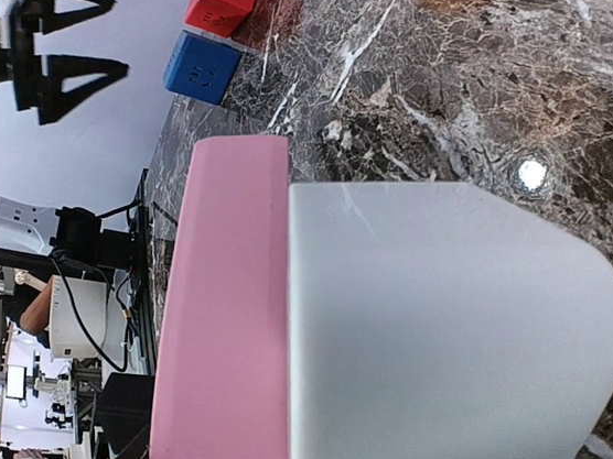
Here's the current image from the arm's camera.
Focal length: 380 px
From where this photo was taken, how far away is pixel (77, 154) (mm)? roughly 630 mm
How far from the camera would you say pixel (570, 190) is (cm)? roughly 9.0 cm
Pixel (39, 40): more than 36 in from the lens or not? no
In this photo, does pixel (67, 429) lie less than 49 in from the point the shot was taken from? no
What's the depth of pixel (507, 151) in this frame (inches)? roughly 4.3 in
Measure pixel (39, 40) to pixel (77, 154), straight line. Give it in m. roughly 0.238 m
